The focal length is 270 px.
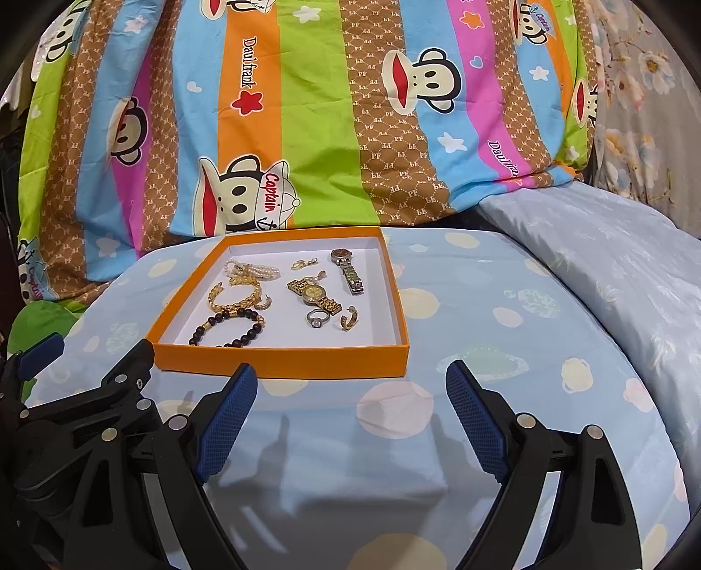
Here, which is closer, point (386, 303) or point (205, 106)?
point (386, 303)

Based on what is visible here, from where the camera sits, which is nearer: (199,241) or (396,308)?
(396,308)

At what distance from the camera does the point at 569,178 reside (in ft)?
1.807

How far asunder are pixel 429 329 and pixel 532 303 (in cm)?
12.6

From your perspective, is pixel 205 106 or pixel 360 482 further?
pixel 205 106

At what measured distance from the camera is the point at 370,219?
1.557ft

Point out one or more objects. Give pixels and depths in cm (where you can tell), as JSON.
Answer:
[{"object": "gold chain bangle", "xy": [235, 296]}, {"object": "gold wristwatch", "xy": [313, 294], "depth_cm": 25.7}, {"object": "white floor", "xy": [287, 332], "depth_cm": 22.6}, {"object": "striped cartoon-monkey blanket", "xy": [307, 123], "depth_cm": 45.6}, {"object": "silver ring", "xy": [316, 318]}, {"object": "silver wristwatch", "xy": [348, 270], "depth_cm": 29.1}]

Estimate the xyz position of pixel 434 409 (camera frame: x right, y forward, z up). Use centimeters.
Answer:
(5.4, 15.9, -7.4)

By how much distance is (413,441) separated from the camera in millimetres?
142

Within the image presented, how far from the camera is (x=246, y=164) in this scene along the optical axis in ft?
1.491

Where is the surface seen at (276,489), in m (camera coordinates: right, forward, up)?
(-0.042, 0.119, -0.108)

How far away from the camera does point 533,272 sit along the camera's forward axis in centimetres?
28.6

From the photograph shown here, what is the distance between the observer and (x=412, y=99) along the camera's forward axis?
1.566 ft

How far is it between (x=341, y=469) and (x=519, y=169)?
644 mm

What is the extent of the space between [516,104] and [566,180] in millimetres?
258

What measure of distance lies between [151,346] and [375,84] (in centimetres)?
61.4

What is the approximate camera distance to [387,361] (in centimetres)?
17.6

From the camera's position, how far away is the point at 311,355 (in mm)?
173
